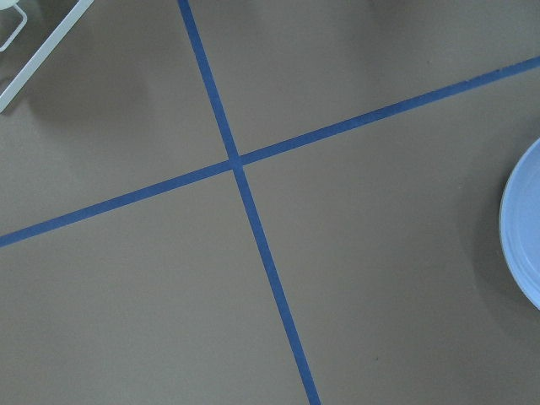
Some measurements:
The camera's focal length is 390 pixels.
(1) Need depth of the point at (403,300) from the camera.
Solution: Its depth is about 37.4 cm.
(2) What's the depth to the point at (219,216)?
Solution: 37.7 cm.
(3) Camera-to-point at (377,23) range?
Solution: It's about 37.6 cm away.
(4) Estimate depth: the point at (48,320).
Solution: 37.9 cm, roughly.
(5) How far back from the lens is the point at (406,134)?
Solution: Maybe 37.5 cm.
(6) is the camera less than 20 cm away from the point at (132,169)
Answer yes or no.
Solution: No
(7) Please report the distance between the lens and the point at (116,51).
Solution: The point at (116,51) sits about 38.1 cm away.
